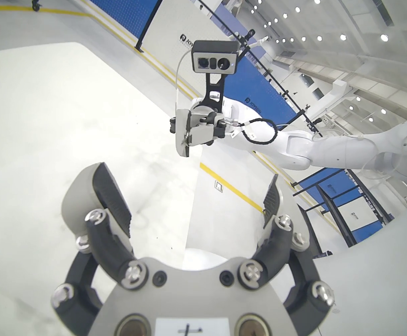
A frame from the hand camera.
Input: Distance from camera to the key near (184, 140): does it exceed 90 mm?
Output: Yes
Input: For this image, determine the depth of the spot at pixel (242, 208).
Output: 1974 mm
Input: how far away is the spot at pixel (152, 117) from the key near (184, 140)
Output: 415 mm
Input: How far away does the spot at pixel (234, 41) sit from the point where this was shot?
Output: 217 mm
